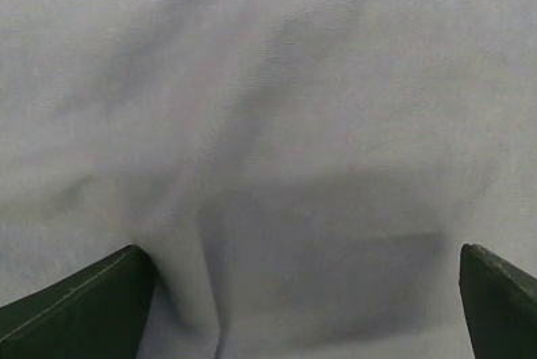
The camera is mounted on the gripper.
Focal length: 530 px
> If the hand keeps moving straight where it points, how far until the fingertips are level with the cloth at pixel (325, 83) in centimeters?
3.8 cm
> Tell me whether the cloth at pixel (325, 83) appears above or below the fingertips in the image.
above
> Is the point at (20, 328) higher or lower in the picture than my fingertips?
lower
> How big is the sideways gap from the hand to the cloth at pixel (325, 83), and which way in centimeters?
right by 0.6 cm
